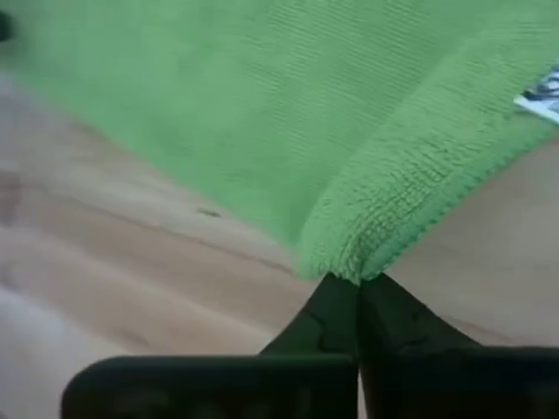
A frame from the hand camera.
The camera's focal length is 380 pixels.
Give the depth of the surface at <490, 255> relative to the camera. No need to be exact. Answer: The camera is 15 cm from the surface at <490, 255>.
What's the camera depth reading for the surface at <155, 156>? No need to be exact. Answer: I'd estimate 22 cm.
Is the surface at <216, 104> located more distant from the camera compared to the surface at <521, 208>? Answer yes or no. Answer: yes
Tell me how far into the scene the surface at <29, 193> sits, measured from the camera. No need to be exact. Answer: Close to 27 cm.
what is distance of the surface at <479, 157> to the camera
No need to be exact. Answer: About 12 cm from the camera.
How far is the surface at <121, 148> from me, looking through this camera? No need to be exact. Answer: Close to 23 cm.
